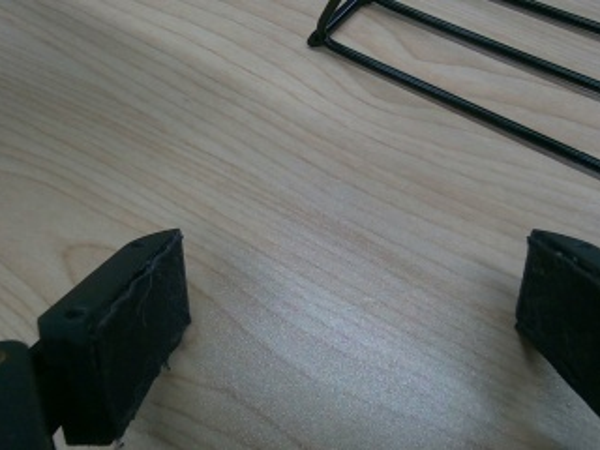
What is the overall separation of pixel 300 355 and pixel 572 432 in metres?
0.062

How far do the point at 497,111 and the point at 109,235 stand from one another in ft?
0.407

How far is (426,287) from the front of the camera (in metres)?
0.103

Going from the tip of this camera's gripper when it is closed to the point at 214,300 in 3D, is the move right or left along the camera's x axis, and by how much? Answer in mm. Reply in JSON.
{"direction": "left", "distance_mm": 35}

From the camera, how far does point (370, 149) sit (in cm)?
12.5

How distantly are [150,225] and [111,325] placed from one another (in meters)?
0.057

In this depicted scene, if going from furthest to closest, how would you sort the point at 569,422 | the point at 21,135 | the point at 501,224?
the point at 21,135 → the point at 501,224 → the point at 569,422

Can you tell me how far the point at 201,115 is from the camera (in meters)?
0.135

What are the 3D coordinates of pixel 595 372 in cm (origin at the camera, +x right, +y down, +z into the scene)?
(4.9, 2.4, 6.5)

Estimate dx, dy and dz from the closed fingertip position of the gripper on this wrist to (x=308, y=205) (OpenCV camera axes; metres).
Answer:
(-0.011, -0.012, 0.005)

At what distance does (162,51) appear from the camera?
0.493ft

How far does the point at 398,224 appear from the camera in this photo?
0.112 meters

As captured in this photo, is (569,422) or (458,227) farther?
(458,227)

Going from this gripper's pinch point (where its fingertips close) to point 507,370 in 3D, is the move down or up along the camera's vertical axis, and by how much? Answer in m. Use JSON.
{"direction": "down", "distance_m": 0.027}

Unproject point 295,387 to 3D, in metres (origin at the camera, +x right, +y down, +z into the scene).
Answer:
(-0.001, 0.037, 0.093)

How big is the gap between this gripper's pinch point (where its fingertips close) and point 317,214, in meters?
0.013

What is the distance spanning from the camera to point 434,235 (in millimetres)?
110

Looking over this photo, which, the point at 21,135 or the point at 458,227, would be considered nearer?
the point at 458,227

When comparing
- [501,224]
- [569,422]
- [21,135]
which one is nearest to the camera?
[569,422]

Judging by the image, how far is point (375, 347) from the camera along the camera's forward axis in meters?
0.097

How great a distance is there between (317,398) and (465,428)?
3.3 cm

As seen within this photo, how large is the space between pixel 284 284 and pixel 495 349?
54mm

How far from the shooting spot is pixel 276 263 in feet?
0.355

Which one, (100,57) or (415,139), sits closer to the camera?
(415,139)

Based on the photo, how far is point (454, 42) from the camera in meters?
0.145

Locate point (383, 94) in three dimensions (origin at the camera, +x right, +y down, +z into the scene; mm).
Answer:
(28, -44, 136)

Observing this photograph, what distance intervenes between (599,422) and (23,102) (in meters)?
0.188
